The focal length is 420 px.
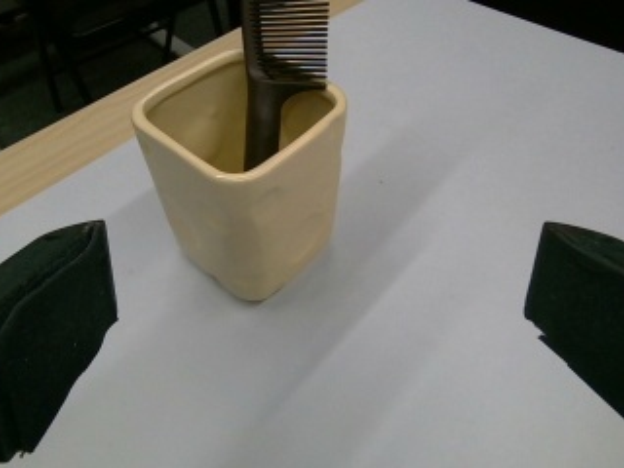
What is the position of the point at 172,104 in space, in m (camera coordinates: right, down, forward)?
(-0.071, -0.066, 0.212)

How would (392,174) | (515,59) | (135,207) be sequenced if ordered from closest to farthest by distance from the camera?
(135,207)
(392,174)
(515,59)

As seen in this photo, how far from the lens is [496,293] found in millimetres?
266

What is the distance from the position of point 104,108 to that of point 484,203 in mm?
353

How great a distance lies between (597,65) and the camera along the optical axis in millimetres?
426

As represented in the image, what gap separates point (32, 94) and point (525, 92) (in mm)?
1618

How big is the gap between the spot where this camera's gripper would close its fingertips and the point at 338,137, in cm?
10.3

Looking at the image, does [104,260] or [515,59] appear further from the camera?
[515,59]

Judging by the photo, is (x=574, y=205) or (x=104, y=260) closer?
(x=104, y=260)

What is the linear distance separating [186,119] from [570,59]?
15.78 inches

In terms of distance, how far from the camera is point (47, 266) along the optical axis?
0.232 ft

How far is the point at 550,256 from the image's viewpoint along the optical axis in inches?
3.44

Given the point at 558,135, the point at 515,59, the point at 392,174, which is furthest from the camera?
the point at 515,59

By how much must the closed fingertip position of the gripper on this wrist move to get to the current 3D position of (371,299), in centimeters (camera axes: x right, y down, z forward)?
(3.2, 3.2, 14.6)

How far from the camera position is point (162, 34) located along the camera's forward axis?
160.3 cm

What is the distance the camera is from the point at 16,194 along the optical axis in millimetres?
330

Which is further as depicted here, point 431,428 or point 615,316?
point 431,428

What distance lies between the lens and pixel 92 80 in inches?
57.73

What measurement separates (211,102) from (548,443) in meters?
0.247

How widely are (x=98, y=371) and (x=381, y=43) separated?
394 millimetres

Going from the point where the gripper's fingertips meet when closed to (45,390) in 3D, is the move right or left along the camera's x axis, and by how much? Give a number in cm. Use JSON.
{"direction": "left", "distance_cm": 4.8}

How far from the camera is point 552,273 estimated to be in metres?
0.087

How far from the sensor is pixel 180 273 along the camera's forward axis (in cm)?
26.6

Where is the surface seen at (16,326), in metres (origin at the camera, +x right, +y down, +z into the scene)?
(-0.044, 0.014, 0.061)

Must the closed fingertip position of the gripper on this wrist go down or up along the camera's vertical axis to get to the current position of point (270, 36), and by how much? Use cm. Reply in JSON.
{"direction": "up", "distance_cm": 10.3}

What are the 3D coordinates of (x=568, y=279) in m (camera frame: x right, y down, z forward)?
(0.049, 0.009, 0.083)
